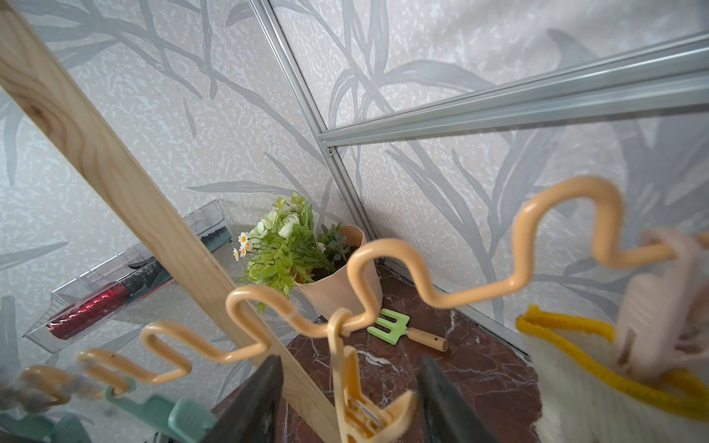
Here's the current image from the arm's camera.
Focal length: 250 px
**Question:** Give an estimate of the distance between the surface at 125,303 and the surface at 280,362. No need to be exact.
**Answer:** 560 mm.

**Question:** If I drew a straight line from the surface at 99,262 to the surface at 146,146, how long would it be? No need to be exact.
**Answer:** 250 mm.

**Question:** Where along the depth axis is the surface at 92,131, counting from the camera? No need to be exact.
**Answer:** 127 mm.

